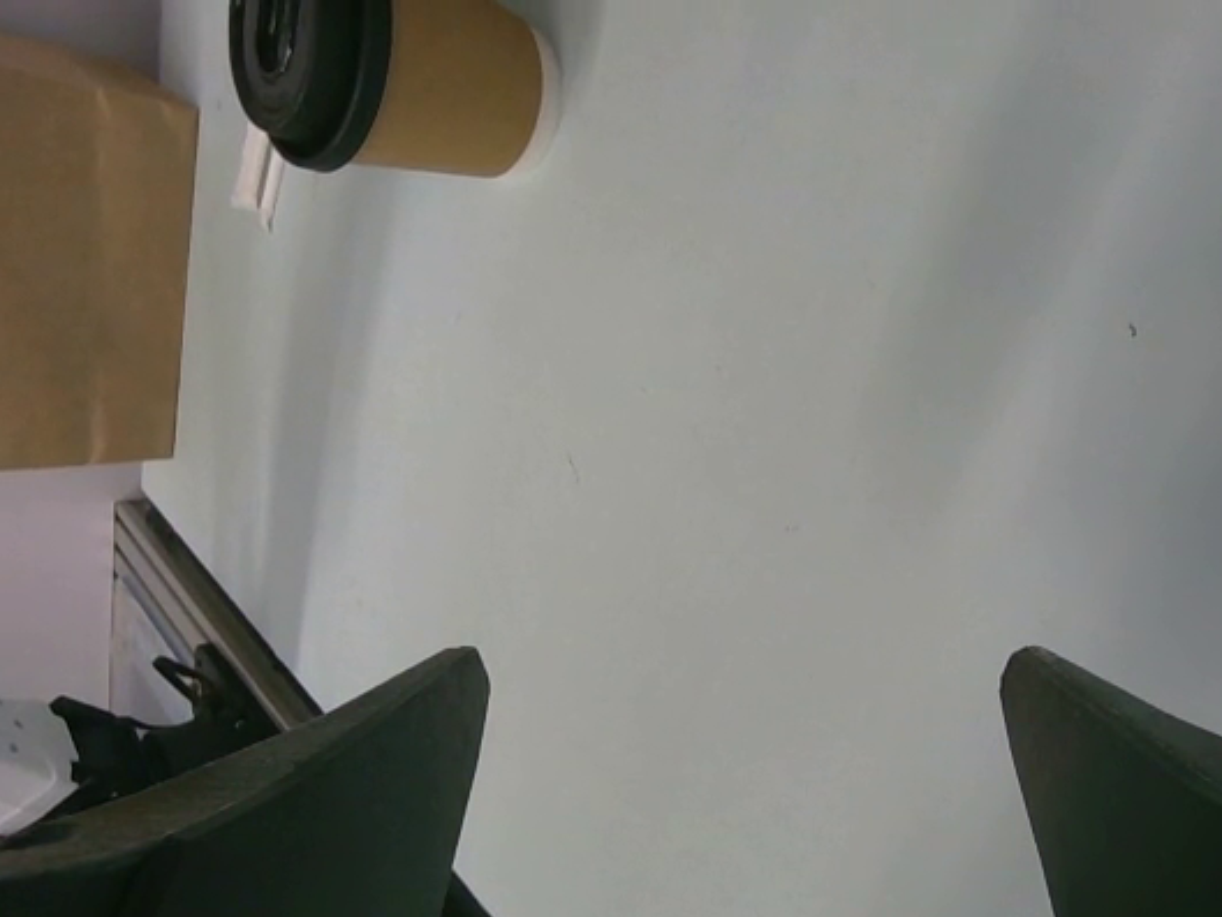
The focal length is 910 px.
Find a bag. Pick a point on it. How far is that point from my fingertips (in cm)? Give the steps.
Where the fingertips would meet: at (741, 663), depth ≈ 14.9 cm
Bag: at (98, 144), depth ≈ 56.3 cm
Ahead = object depth − fingertip depth = 56.3 − 14.9 = 41.4 cm
Right of the fingertips ≈ -40.8 cm
Down from the fingertips ≈ -27.9 cm
Straight-line distance = √(ahead² + right² + down²) = √(41.4² + (-40.8)² + (-27.9)²) = 64.5 cm
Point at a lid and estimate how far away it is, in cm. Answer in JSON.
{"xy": [308, 59], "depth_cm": 30.0}
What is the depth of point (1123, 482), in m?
0.250
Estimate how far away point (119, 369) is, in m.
0.638
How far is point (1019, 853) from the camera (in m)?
0.282
